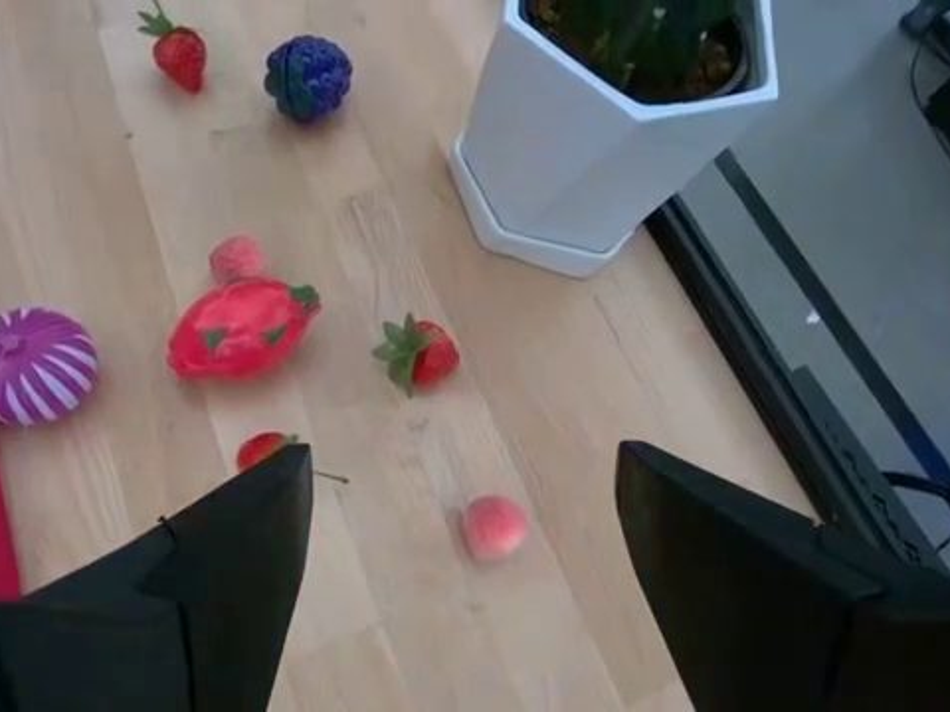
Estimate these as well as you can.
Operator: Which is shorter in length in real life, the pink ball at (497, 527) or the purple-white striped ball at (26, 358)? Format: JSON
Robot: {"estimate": "pink ball"}
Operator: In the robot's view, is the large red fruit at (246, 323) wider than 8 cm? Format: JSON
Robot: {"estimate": false}
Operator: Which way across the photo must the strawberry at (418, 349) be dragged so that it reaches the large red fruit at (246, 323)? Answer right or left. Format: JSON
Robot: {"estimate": "left"}
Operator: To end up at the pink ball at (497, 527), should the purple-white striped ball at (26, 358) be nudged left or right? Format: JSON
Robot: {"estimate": "right"}
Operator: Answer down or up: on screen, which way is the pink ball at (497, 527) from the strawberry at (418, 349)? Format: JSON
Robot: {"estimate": "down"}
